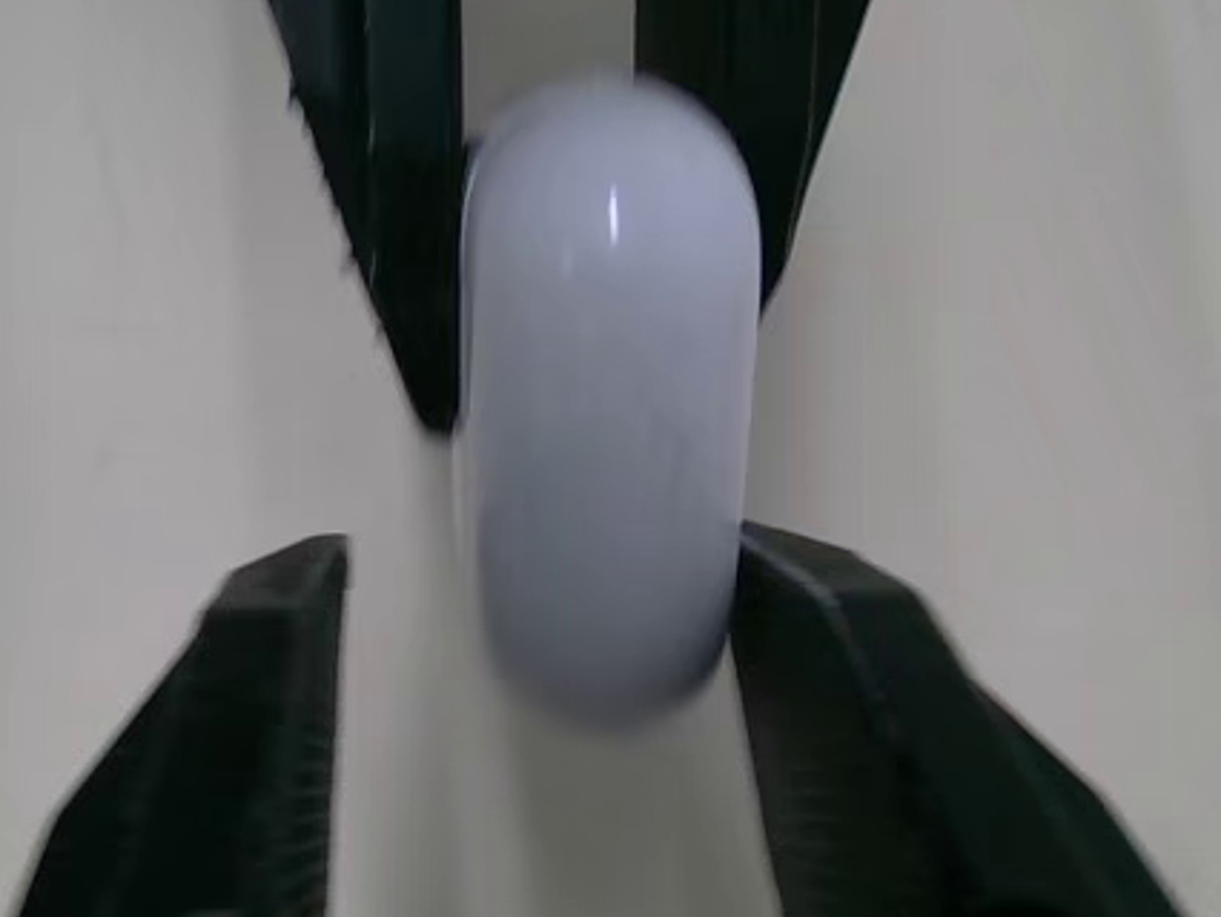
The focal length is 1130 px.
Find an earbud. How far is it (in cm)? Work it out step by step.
Location: (606, 333)
Opposite edges: (603, 723), (613, 81)
Size in pixels = √((613 - 603)² + (723 - 81)²) = 642 px
True size ≈ 4.9 cm
Distance from the camera = focal length × true size / size in pixels = 1130 × 4.9 / 642 = 8.6 cm
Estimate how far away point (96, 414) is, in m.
0.17
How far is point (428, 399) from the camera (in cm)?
10.0
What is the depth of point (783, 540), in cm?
8.4
